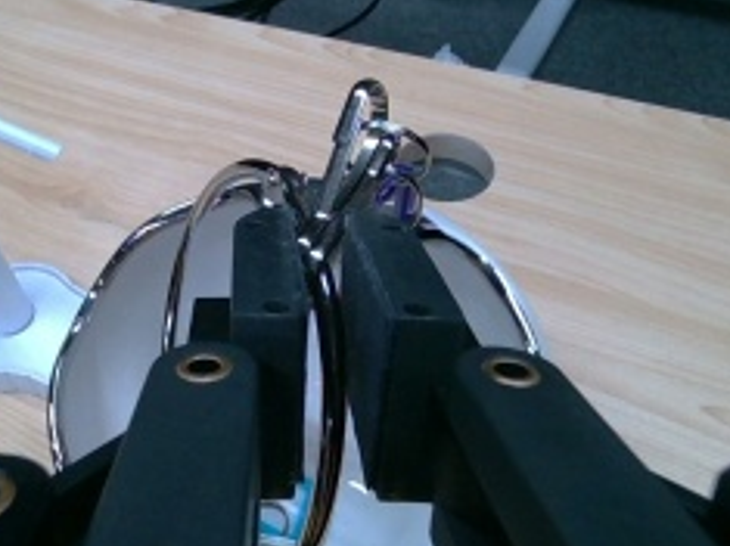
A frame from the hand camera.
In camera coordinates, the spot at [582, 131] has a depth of 364 mm.
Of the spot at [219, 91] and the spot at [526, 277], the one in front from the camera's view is the spot at [526, 277].
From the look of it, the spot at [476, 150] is 357 mm from the camera.
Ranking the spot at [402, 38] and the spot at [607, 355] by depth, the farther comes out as the spot at [402, 38].
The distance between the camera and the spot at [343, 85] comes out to 392 mm.
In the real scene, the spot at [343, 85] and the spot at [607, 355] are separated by 207 mm, point to point.
